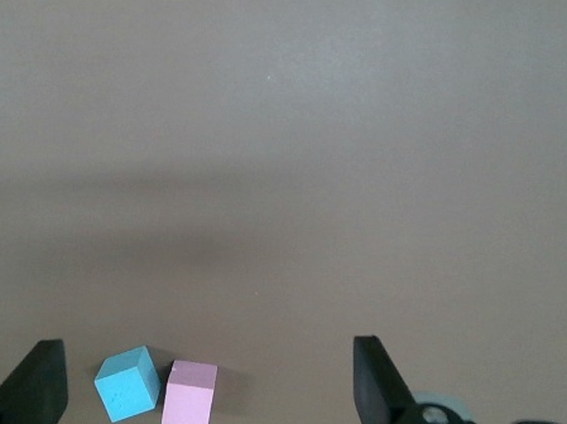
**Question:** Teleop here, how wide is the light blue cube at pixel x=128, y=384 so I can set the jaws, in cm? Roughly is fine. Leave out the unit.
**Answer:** 8

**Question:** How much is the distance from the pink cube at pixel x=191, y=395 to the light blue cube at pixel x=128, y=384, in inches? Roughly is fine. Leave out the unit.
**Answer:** 3

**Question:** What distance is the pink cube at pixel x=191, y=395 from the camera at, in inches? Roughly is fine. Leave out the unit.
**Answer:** 24

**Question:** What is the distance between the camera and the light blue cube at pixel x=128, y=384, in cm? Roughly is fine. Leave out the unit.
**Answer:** 61

